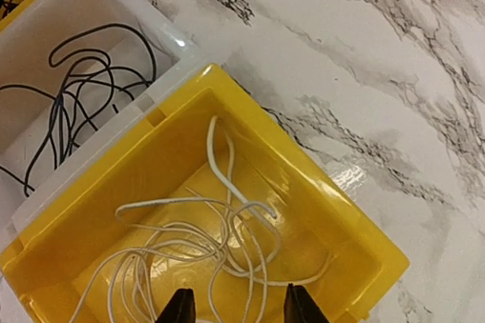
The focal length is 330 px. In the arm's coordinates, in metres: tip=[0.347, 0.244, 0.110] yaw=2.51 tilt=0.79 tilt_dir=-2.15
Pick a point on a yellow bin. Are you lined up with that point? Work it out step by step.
Yellow bin: at (159, 158)
Spot straight below the gripper: (248, 277)
Gap right in the image ≈ -0.039 m
Gap up in the image ≈ 0.060 m
Image right, in the arm's axes = (cos(yaw), sin(yaw)) = (cos(2.51), sin(2.51)) = (-0.807, 0.590)
Image up, in the arm's axes = (-sin(yaw), cos(yaw)) = (-0.590, -0.807)
Move = gap right × image right + gap up × image up = -0.039 × (-0.807, 0.590) + 0.060 × (-0.590, -0.807) = (-0.004, -0.071) m
Goal = tip + move = (0.347, 0.244) + (-0.004, -0.071) = (0.343, 0.173) m
Length of the move = √((-0.004)² + (-0.071)²) = 0.071 m
Lined up (within 0.02 m)? 0.071 ≥ 0.02, so no
